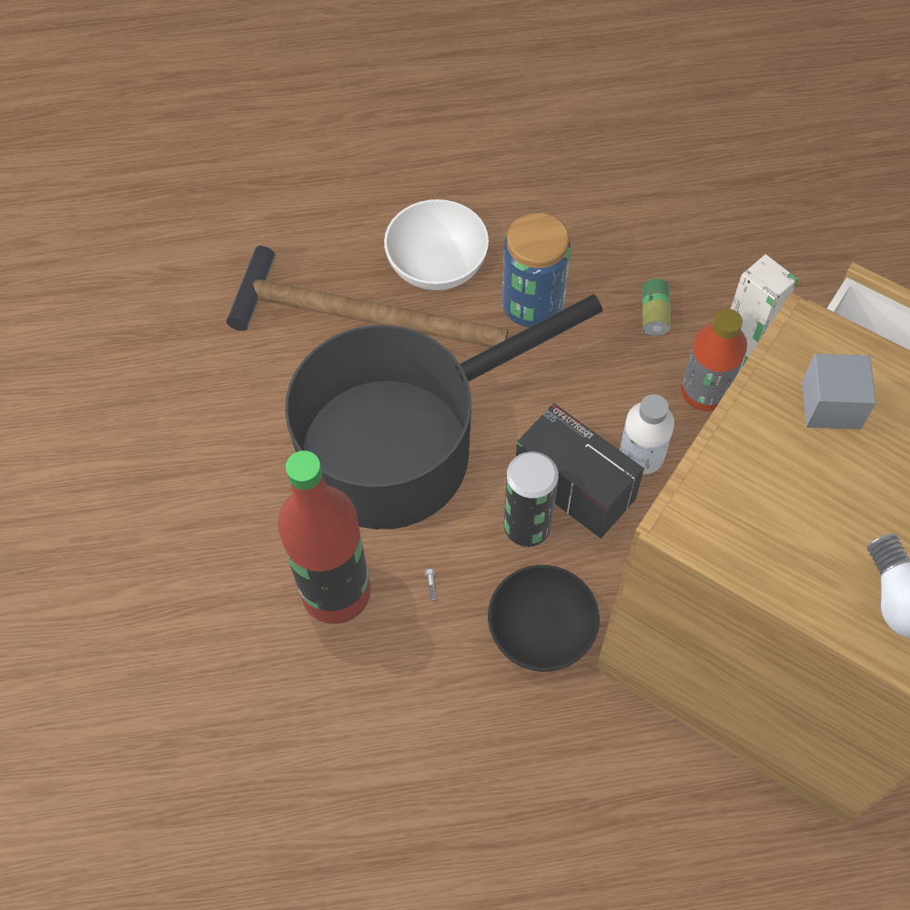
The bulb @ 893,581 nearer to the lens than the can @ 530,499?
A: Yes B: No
A: Yes
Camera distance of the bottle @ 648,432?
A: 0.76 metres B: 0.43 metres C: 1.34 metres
C: 1.34 metres
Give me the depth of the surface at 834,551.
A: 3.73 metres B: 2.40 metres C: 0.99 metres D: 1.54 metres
C: 0.99 metres
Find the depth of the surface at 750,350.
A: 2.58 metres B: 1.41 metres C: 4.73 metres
B: 1.41 metres
